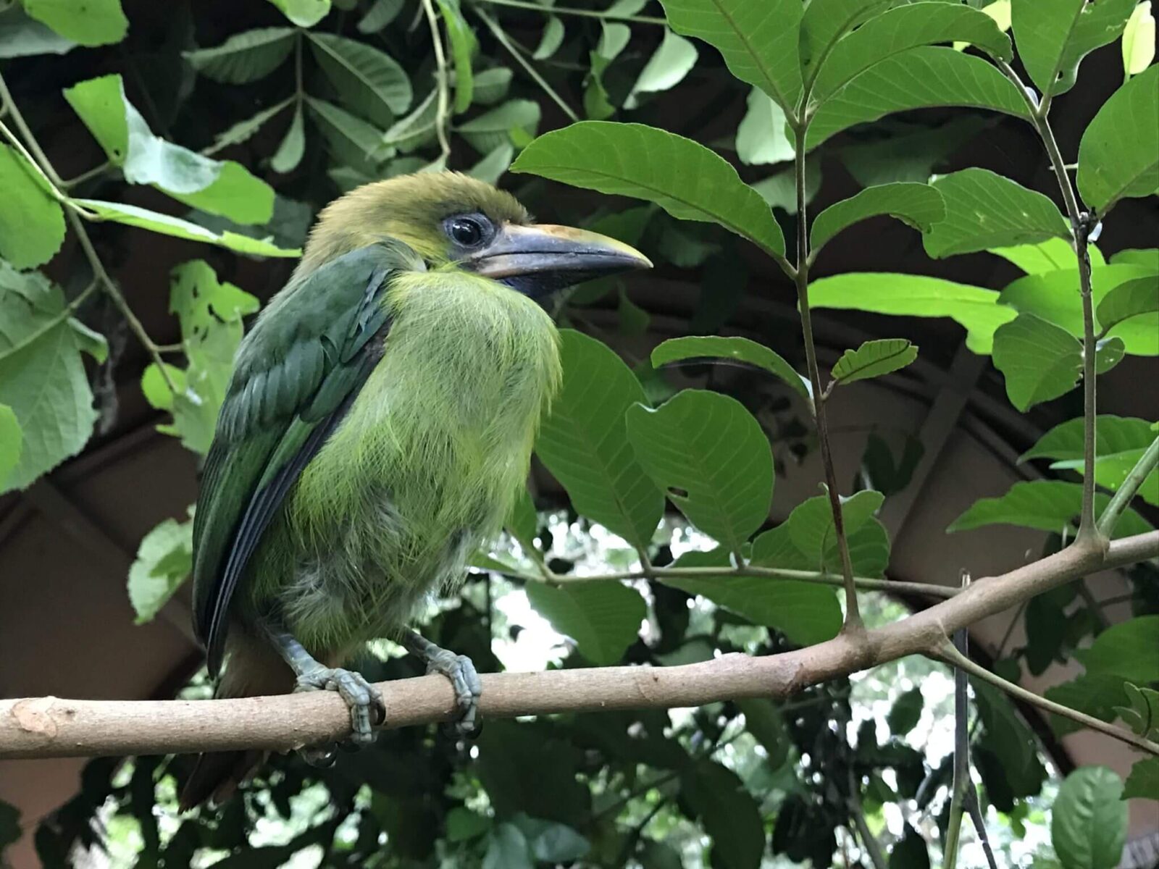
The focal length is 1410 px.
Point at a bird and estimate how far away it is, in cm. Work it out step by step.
Position in the image: (374, 440)
Opposite edges: (203, 802), (490, 185)
Size in the image = sqrt((490 - 203)**2 + (802 - 185)**2) = 680 px
Actual size ~ 22.8 cm
Depth = focal length * actual size / size in the image = 1410 * 22.8 / 680 = 47.3 cm
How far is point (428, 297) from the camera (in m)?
0.477
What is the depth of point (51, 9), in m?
0.459
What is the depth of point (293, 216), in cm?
58.7
